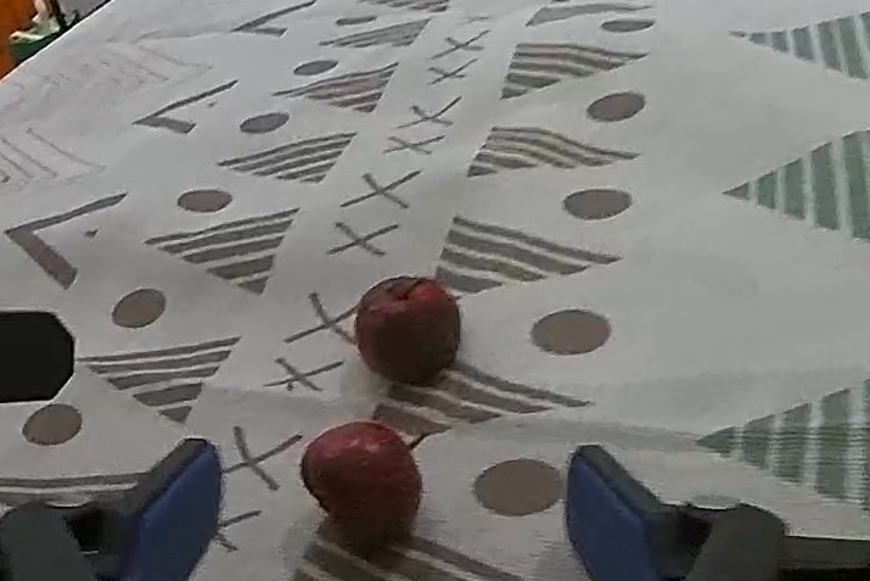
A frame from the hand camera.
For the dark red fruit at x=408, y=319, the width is 2.4 centimetres.
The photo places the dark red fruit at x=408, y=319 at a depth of 20.5 centimetres.
